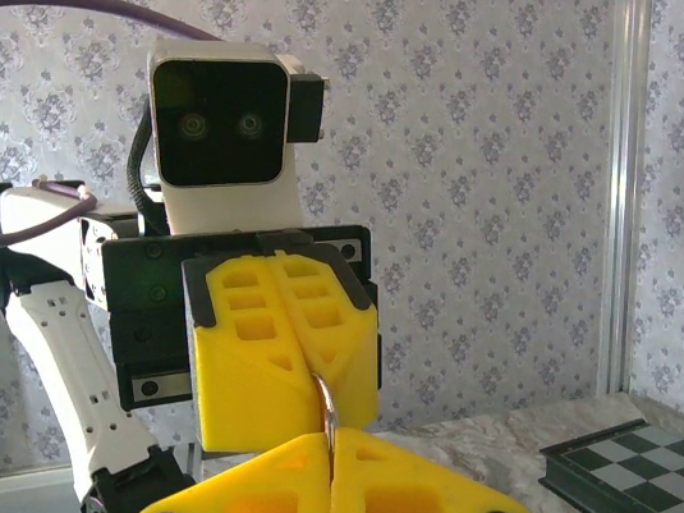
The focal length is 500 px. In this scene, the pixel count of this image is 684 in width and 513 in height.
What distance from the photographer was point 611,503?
52.0cm

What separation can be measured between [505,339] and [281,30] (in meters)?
0.604

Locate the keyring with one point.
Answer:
[329, 403]

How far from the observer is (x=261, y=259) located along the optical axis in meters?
0.160

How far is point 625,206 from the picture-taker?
856mm

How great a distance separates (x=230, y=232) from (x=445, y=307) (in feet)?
2.224

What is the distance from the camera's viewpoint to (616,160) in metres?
0.853

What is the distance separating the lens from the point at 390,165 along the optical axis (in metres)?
0.763

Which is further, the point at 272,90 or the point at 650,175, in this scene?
the point at 650,175

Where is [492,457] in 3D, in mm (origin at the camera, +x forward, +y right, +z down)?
(673, 204, 272)

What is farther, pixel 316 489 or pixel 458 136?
pixel 458 136

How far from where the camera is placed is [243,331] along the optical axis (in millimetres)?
127

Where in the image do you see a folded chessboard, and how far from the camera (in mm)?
[646,489], 527 mm

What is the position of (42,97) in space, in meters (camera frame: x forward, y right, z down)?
(0.629, -0.385, -0.204)

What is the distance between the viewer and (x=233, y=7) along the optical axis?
0.677 metres

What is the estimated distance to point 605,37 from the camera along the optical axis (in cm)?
83.0

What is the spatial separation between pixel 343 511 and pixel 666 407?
940 millimetres

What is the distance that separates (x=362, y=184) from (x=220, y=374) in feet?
2.144

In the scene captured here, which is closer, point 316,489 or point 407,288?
point 316,489
